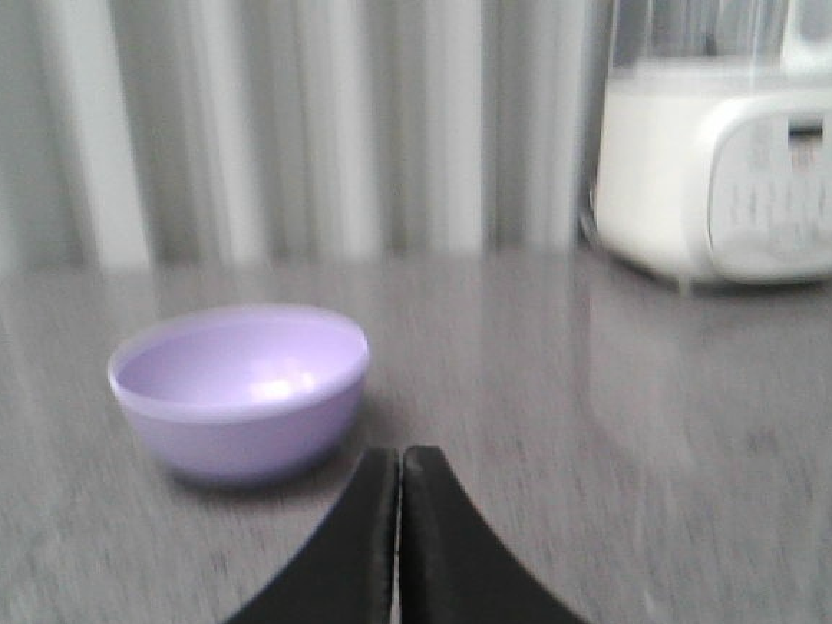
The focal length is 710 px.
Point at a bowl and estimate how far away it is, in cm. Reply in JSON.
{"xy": [238, 395], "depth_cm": 42.6}
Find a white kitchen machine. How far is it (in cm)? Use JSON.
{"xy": [729, 180], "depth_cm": 57.3}
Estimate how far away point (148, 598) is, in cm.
29.2
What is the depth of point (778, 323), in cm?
55.8
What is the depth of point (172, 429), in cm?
32.6
